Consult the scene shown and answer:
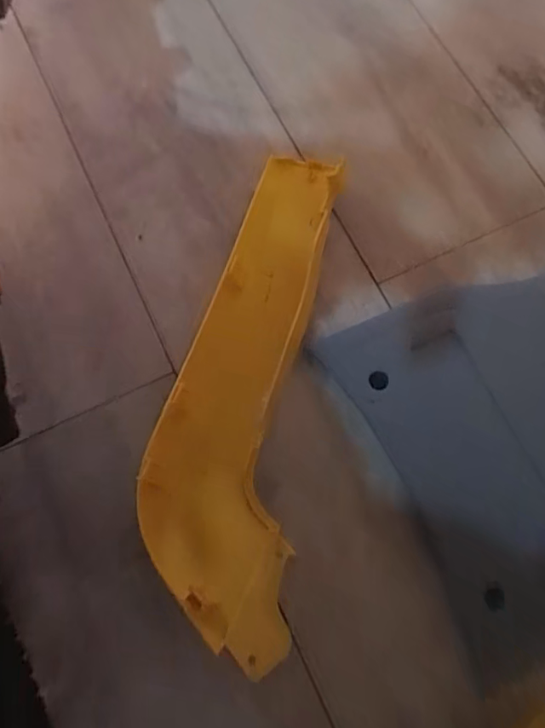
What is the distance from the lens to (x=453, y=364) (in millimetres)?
455

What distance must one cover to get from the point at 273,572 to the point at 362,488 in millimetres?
100

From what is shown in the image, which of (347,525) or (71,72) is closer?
(347,525)

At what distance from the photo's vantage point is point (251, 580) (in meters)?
0.394

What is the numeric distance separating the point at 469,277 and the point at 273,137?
0.782ft

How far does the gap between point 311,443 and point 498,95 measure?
41.0 cm

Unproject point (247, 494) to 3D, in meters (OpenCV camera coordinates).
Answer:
(-0.020, 0.105, 0.439)

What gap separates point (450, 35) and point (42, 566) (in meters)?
0.651

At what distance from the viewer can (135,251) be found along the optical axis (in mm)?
510

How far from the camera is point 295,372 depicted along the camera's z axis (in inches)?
18.77

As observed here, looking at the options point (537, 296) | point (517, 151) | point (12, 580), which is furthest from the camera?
point (517, 151)

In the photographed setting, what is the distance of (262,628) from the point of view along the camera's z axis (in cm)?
37.1

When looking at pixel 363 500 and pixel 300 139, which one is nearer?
pixel 363 500

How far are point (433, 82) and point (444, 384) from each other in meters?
0.333

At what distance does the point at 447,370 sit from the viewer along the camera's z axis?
45.3 centimetres

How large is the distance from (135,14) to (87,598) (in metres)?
0.588

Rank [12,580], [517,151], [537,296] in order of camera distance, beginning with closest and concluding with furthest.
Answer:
[12,580]
[537,296]
[517,151]

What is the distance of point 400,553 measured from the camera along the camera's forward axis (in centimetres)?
43.0

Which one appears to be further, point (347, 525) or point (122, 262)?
point (122, 262)

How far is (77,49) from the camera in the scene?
57.9 centimetres

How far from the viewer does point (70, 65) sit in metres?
0.573

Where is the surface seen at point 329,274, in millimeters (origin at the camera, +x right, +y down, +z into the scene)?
(52, -82, 497)

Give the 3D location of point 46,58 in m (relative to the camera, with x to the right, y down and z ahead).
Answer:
(-0.239, -0.322, 0.574)
